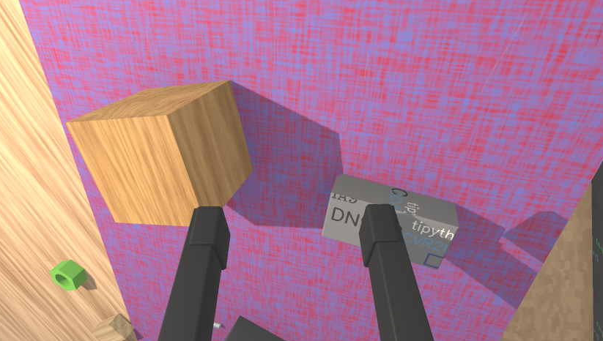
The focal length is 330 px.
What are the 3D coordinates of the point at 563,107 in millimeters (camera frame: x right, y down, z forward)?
(112, -27, 141)

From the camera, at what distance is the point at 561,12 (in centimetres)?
12.5

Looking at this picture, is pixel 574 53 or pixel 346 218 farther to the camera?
pixel 346 218

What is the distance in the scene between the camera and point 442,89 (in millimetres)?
150

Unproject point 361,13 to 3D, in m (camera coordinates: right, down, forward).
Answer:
(0.026, -0.069, 0.144)

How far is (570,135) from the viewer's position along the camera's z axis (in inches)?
5.72

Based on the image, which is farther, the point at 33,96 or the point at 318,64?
the point at 33,96

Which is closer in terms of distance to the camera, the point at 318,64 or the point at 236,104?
the point at 318,64

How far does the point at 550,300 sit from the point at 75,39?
1255 mm

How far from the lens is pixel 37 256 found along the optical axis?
0.330 meters

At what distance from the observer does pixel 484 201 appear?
6.74 inches

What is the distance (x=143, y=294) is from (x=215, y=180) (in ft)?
0.687

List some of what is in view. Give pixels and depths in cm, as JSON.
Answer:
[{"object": "block", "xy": [165, 151], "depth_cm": 14.0}, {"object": "box", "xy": [413, 211], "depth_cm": 16.4}, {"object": "nut", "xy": [70, 273], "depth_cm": 30.7}]

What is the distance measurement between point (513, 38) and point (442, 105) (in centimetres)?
3.7

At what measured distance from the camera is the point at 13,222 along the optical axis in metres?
0.311

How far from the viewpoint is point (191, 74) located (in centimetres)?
18.2

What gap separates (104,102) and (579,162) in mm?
261

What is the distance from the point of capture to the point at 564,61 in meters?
0.133
